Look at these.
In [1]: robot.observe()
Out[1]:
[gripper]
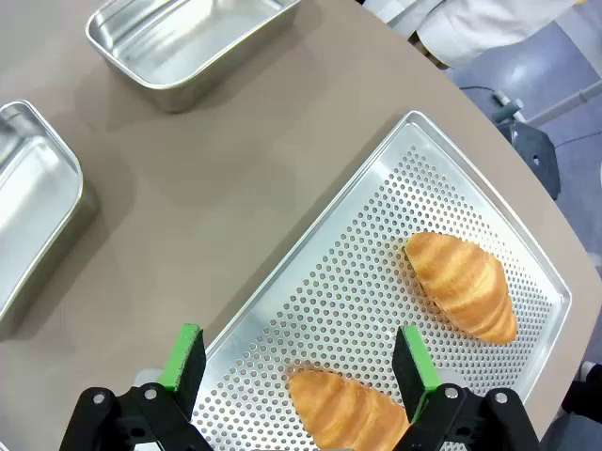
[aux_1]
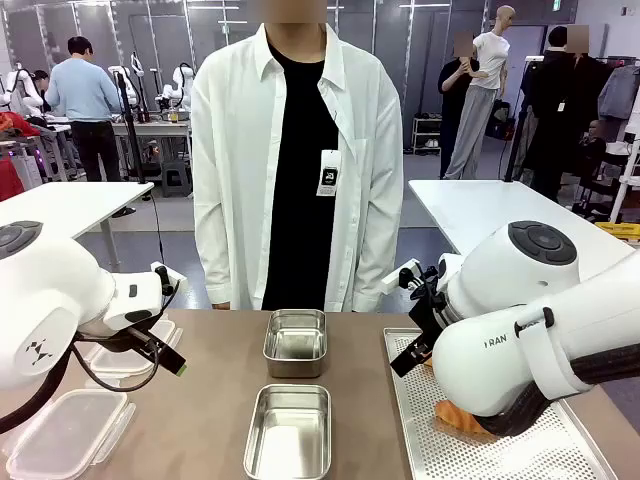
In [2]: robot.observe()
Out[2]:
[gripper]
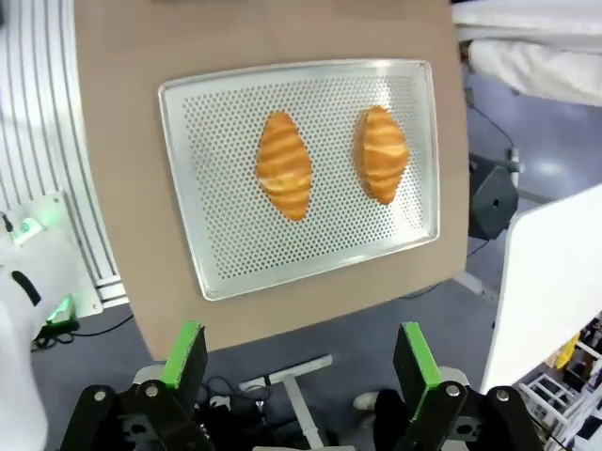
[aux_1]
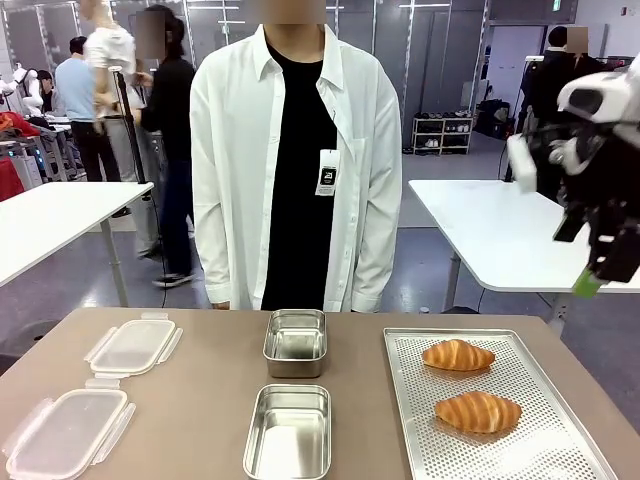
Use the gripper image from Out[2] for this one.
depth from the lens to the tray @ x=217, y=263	476 millimetres
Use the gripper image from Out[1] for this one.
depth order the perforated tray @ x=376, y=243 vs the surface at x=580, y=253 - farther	the surface at x=580, y=253
